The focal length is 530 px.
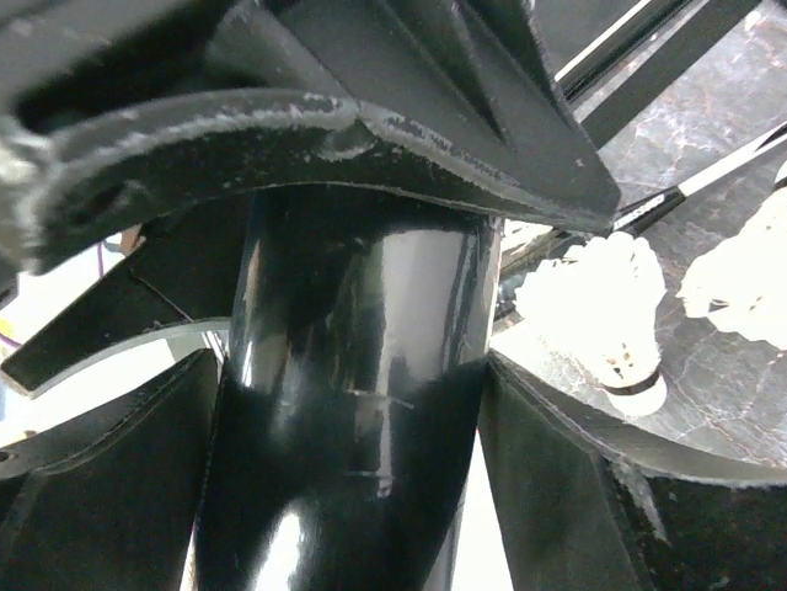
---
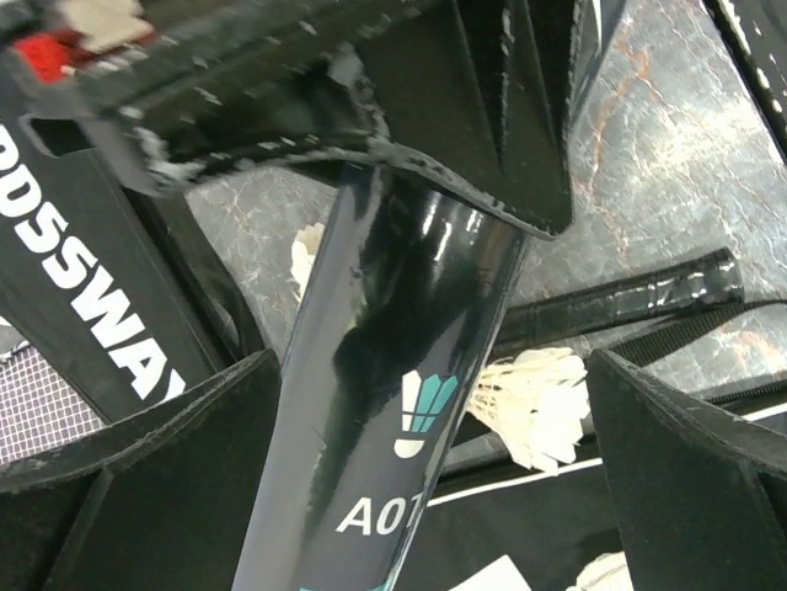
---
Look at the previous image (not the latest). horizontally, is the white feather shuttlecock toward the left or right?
right
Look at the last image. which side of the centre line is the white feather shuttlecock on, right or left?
right
